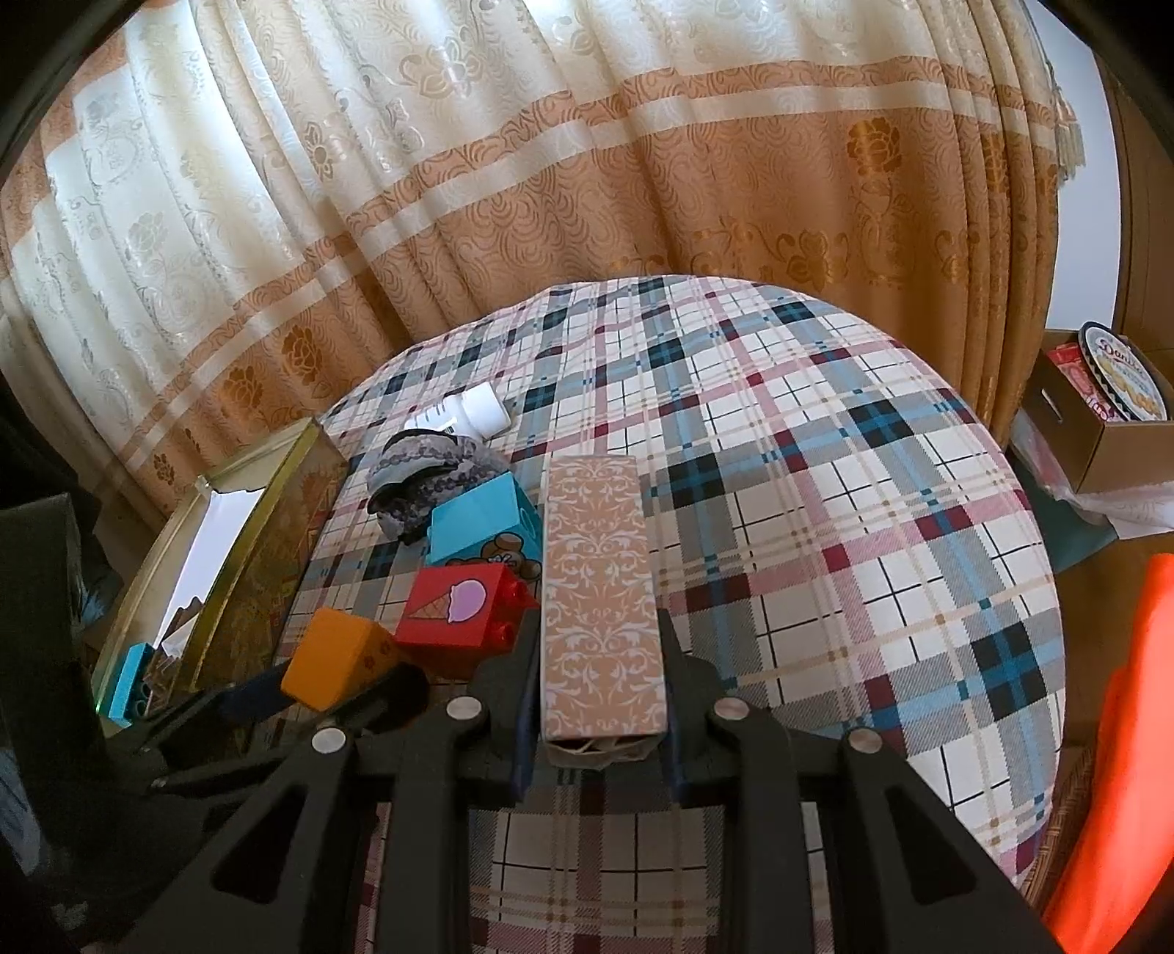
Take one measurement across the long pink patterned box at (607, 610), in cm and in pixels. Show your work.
True size ~ 2.4 cm
Edges: (543, 612), (656, 610)
Size in the image = sqrt((656 - 543)**2 + (612 - 610)**2) = 113 px
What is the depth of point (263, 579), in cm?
20.8
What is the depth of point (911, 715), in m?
0.085
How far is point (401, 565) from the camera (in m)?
0.213
